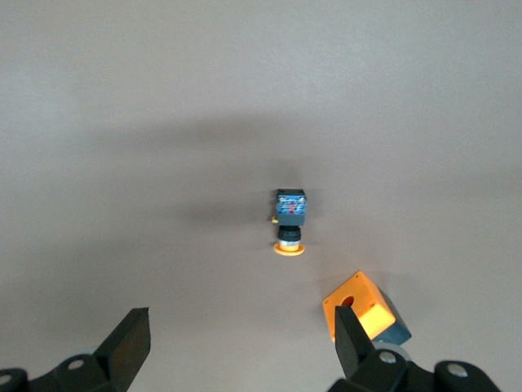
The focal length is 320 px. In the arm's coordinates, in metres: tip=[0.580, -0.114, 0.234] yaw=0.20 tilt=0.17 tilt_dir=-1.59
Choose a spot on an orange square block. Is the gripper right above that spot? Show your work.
Orange square block: pixel (357, 293)
Spot straight below the gripper: (259, 190)
Gap right in the picture ~ 0.123 m
Gap up in the picture ~ -0.126 m
Picture right, in the arm's axes = (cos(yaw), sin(yaw)) = (cos(0.20), sin(0.20)) = (0.980, 0.199)
Picture up, in the arm's axes = (-sin(yaw), cos(yaw)) = (-0.199, 0.980)
Move = gap right * picture right + gap up * picture up = 0.123 * (0.980, 0.199) + (-0.126) * (-0.199, 0.980) = (0.146, -0.099) m
Target = tip + move = (0.580, -0.114) + (0.146, -0.099) = (0.726, -0.213) m
Length of the move = sqrt(0.146**2 + (-0.099)**2) = 0.176 m
Lined up (within 0.02 m)? 0.176 >= 0.02, so no
